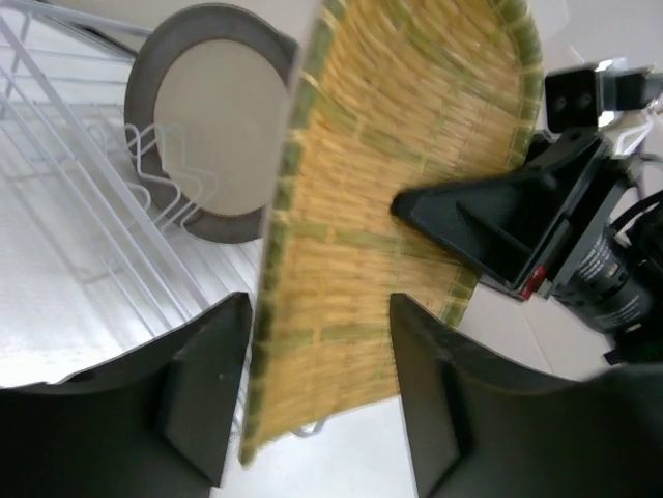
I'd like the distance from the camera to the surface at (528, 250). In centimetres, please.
Approx. 22.0 cm
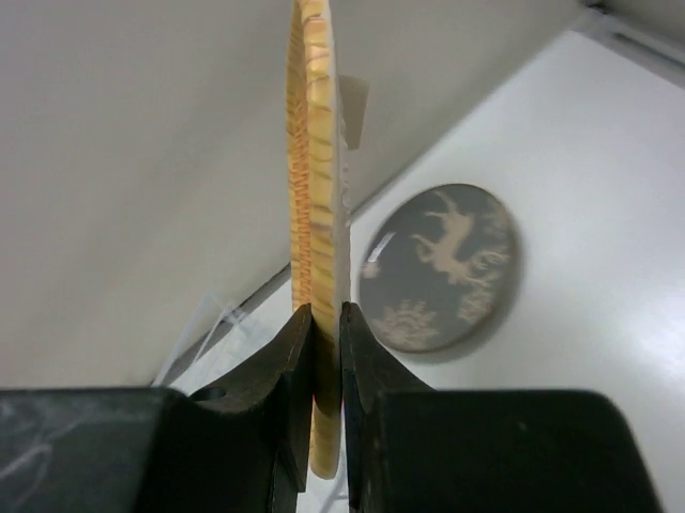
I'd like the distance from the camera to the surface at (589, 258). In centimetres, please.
Approx. 39.8 cm
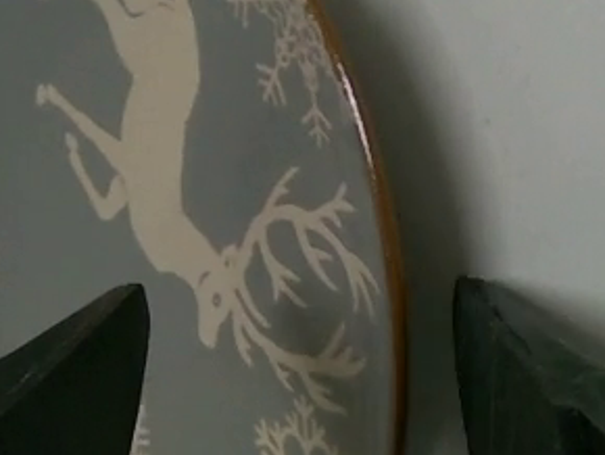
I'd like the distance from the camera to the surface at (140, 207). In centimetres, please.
Approx. 20.8 cm
